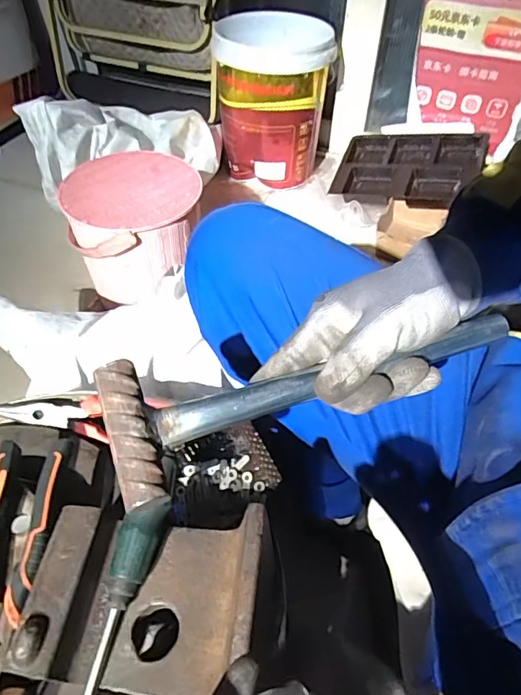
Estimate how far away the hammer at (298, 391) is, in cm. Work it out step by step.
Opposite edges: (121, 491), (502, 314)
Actual size across the view ~ 25.5 cm
Size in pixels = sqrt((502 - 121)**2 + (491 - 314)**2) = 420 px
Focal length ~ 490 px
Depth = focal length * actual size / size in pixels = 490 * 25.5 / 420 = 29.8 cm
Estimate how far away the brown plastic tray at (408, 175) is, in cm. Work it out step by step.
Opposite edges: (336, 170), (481, 170)
Actual size across the view ~ 35.5 cm
Size in pixels = 481 - 336 = 145 px
Depth = focal length * actual size / size in pixels = 490 * 35.5 / 145 = 120.0 cm
